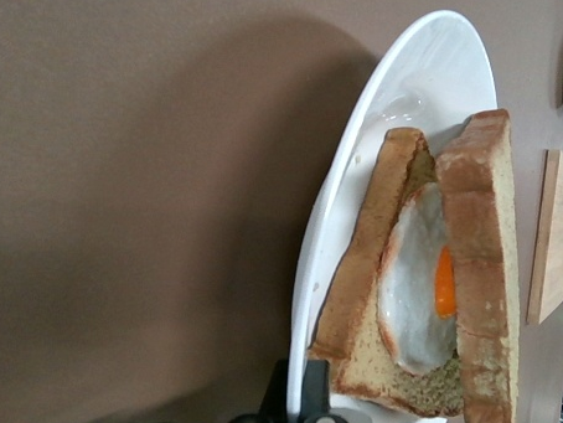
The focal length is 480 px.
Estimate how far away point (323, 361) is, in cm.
15.8
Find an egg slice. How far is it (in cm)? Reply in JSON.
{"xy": [416, 278], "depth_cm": 19.0}
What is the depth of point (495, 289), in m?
0.166
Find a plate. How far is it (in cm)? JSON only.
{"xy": [432, 80], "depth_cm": 20.7}
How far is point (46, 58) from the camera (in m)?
0.100
